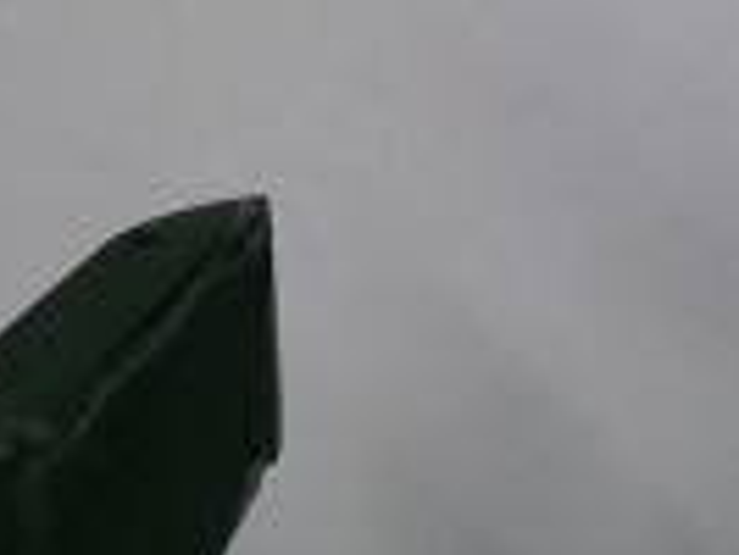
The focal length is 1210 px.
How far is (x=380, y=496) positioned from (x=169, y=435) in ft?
0.232

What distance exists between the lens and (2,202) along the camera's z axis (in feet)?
0.617

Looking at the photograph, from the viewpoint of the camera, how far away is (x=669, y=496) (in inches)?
5.42

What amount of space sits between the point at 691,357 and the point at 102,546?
9.2cm

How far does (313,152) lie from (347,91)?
1.2 cm

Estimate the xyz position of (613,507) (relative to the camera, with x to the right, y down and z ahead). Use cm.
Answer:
(2.8, 2.6, 13.9)

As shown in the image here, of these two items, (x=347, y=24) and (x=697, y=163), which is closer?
(x=697, y=163)

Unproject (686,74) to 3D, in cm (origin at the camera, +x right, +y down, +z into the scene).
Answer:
(4.7, -3.0, 17.2)

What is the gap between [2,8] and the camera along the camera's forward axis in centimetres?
21.4

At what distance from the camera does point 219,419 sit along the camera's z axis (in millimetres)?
86

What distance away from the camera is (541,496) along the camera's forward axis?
0.465 ft

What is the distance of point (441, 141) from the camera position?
0.578ft

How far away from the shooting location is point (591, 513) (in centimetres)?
13.9

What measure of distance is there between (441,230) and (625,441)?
4.1 centimetres

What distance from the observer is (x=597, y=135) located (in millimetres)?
170

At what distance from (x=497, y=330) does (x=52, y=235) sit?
67 millimetres

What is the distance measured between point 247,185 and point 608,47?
57 mm

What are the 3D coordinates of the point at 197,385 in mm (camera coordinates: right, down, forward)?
(-10, 7, 82)

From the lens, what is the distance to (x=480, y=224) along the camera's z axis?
166mm
